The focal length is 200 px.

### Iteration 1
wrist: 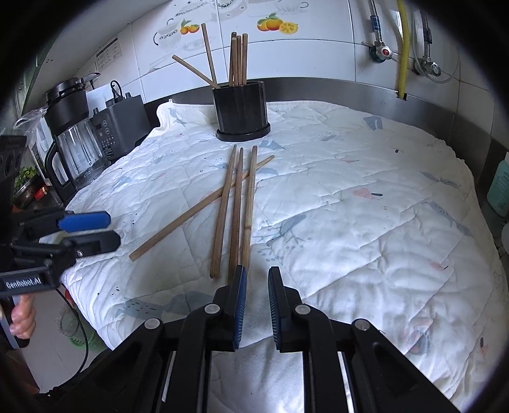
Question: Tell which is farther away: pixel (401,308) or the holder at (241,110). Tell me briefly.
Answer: That's the holder at (241,110).

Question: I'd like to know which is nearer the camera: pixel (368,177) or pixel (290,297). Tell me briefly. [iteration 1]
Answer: Pixel (290,297) sits closer.

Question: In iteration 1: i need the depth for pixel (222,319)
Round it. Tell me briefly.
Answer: I'd say 7 cm.


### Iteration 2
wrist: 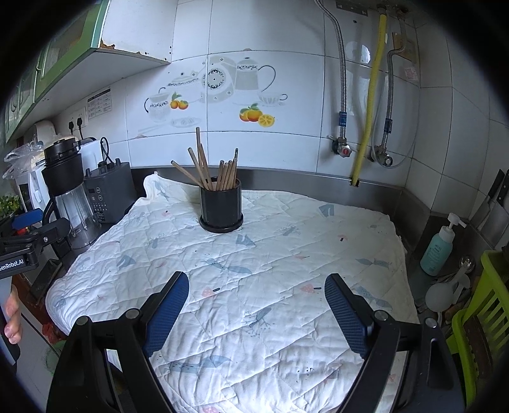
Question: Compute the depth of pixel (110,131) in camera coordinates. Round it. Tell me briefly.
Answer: Somewhere near 55 cm.

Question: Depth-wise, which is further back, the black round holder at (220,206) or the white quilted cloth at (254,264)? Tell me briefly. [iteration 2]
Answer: Looks like the black round holder.

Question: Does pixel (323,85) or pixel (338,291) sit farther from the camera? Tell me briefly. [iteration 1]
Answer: Pixel (323,85) is deeper.

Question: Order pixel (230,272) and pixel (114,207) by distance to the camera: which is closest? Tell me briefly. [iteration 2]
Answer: Pixel (230,272), by the look of it.

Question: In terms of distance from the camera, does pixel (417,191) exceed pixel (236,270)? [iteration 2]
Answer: Yes.

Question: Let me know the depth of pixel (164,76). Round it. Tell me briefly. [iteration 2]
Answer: 44 cm.

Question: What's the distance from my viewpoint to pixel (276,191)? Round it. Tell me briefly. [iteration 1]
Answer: 22 cm.

